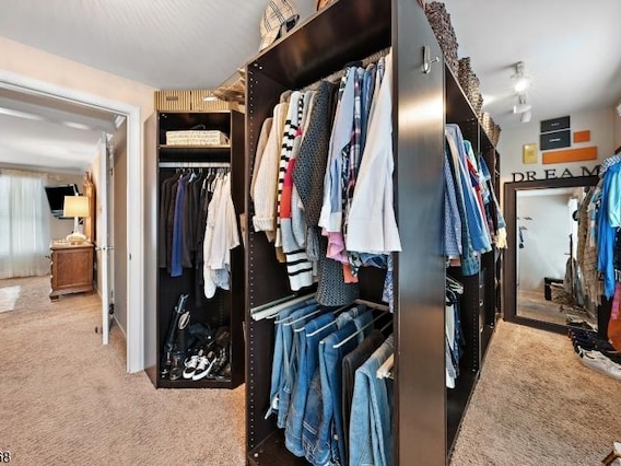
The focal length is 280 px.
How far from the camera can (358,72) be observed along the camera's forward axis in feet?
3.19

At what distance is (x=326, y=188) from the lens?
91cm

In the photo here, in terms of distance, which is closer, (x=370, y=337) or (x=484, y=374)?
(x=370, y=337)

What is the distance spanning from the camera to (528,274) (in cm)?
331

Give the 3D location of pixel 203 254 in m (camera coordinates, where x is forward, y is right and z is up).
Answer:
(2.02, -0.78, -0.16)

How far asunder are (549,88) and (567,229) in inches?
60.1

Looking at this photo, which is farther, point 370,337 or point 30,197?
point 30,197

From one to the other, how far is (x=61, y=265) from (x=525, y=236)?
6387 mm

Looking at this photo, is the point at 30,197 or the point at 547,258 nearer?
the point at 547,258

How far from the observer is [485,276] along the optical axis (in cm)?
268

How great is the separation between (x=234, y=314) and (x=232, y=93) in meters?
1.48

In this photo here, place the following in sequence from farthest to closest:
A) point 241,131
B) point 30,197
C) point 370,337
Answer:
point 30,197 > point 241,131 > point 370,337

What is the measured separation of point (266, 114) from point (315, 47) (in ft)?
1.18

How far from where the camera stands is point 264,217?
1.16 metres

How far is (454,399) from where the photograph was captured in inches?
70.7

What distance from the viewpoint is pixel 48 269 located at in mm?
5901

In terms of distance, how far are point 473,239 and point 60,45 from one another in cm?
272

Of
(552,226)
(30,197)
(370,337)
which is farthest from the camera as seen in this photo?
(30,197)

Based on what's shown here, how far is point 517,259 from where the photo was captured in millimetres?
3332

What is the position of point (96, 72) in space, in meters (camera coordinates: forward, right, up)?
(2.05, -1.61, 1.20)

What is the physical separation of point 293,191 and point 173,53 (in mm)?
1614

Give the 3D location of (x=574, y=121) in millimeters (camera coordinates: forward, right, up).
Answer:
(3013, 2739, 1152)

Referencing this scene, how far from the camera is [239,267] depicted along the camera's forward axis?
203 cm
